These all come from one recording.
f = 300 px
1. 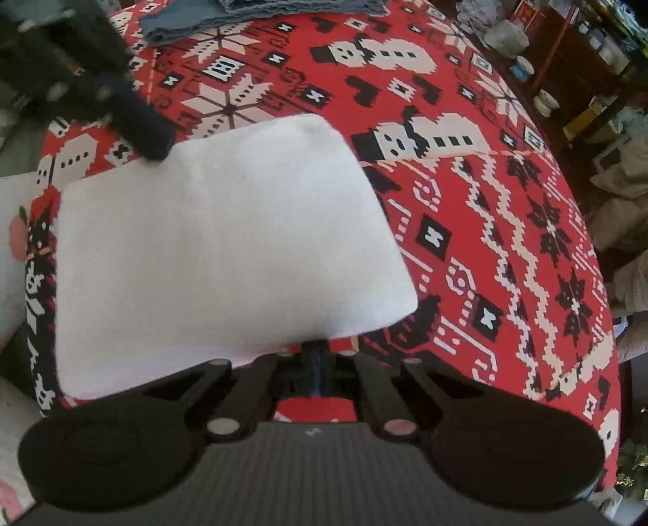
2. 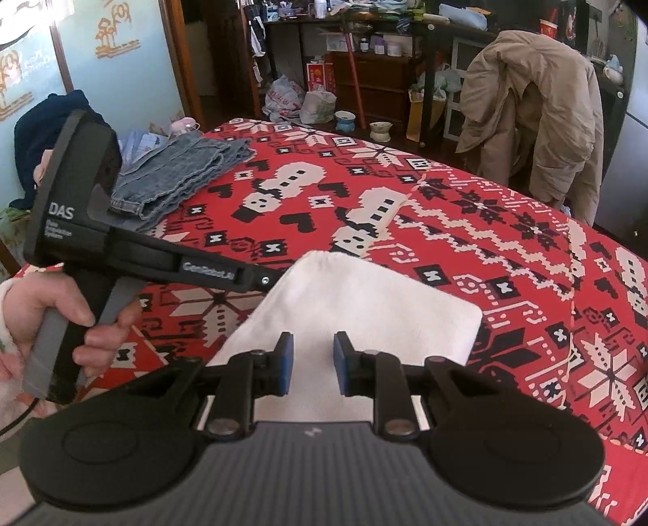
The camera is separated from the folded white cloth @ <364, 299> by nineteen centimetres.
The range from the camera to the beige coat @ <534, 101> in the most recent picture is sixty-three centimetres.
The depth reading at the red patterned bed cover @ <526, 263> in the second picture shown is twenty-six centimetres.
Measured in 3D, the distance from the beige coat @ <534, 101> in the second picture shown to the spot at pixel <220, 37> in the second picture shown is two hundred twenty-three centimetres.
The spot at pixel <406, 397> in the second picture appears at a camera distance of seven centimetres.
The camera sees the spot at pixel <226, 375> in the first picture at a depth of eight centimetres.
